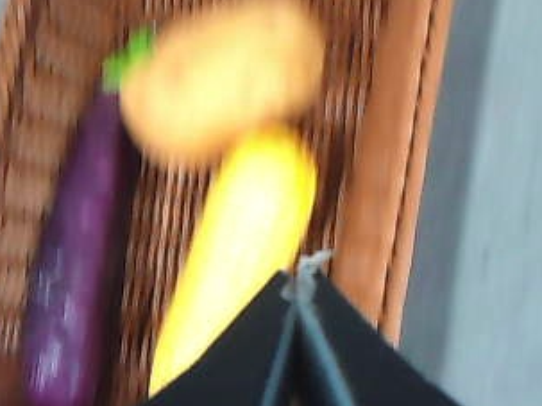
How wide is the potato near <235, 67> where the fingers would close on it? Use cm. Reply in plain English.
For the potato near <235, 67>, the width is 5.6 cm.
Roughly how far is the potato near <235, 67> from the yellow corn cob near <260, 201> in the actual scene? Use cm. Reply in plain English.
Straight-line distance, the potato near <235, 67> to the yellow corn cob near <260, 201>: 5.7 cm.
Checking: how far is the eggplant near <76, 267> from my camera right now? Use cm. Reply in plain English.
The eggplant near <76, 267> appears at a camera distance of 34.2 cm.
how long is the potato near <235, 67> actually, not in the image
Use cm. Reply in plain English.
The longest side of the potato near <235, 67> is approximately 9.3 cm.
